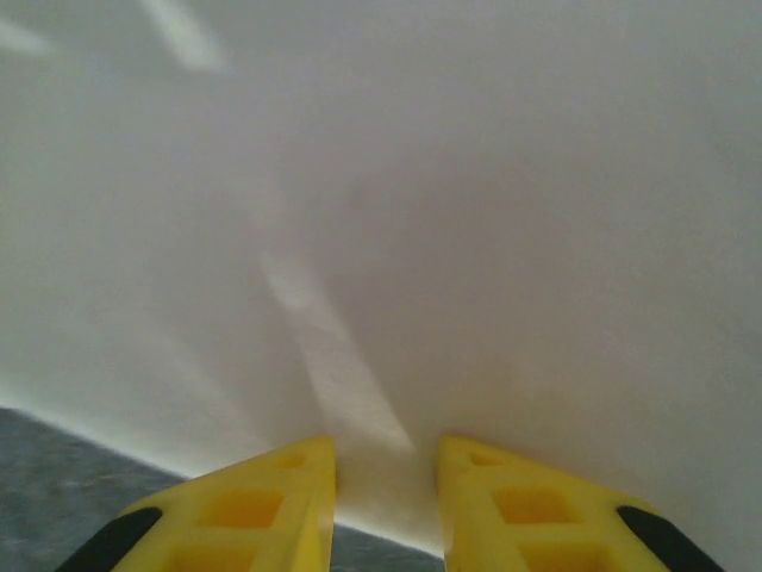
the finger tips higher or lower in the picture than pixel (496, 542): higher
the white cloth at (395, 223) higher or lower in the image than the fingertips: higher
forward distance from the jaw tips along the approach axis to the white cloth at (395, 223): 23 millimetres
